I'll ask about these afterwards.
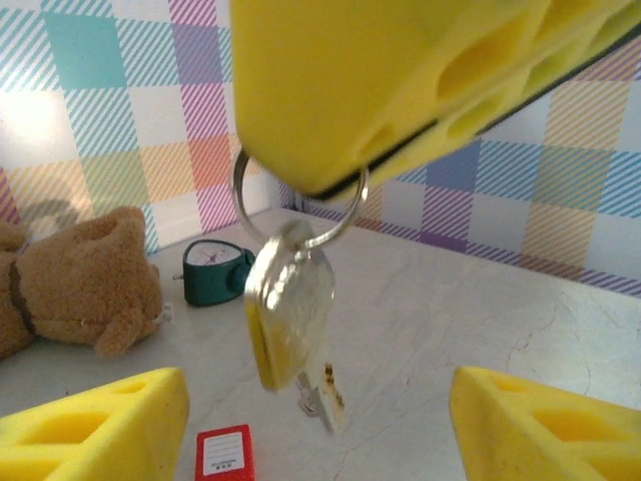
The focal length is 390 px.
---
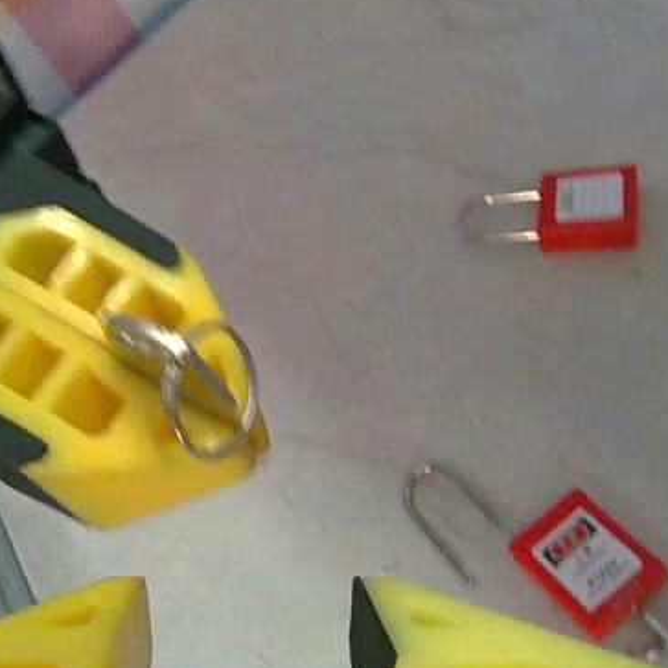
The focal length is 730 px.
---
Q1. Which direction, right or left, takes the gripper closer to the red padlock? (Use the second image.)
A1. right

